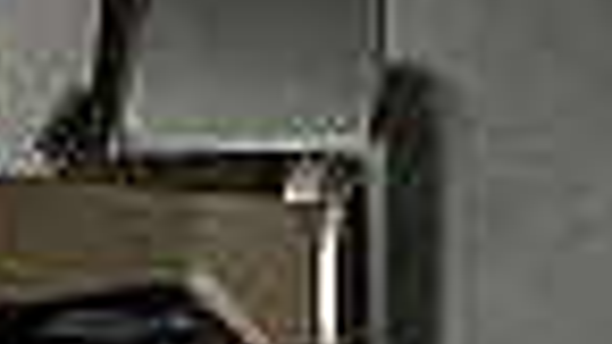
**Length of the straight line joining point [264, 121] and point [490, 172] (inches)? Roughly is fine.**
5

**Is point [129, 12] further back in the scene than point [272, 272]? Yes or no?**
Yes.

**Point [264, 121] closer than point [247, 247]? Yes or no?**
No.

**depth of point [490, 172]
Report lengths in inches. Roughly is fine.**
16

**Camera-to-point [12, 12] range (inches)? Roughly is fine.**
20

**Checking: how far is point [197, 205] from my camera right now (inches)? Roughly is fine.**
10

**Q: distance between point [247, 247] and point [129, 12] (inches)? Roughly is fine.**
11

**Between point [272, 272] and point [12, 12], what's the distance (inches)? Roughly is fine.**
13

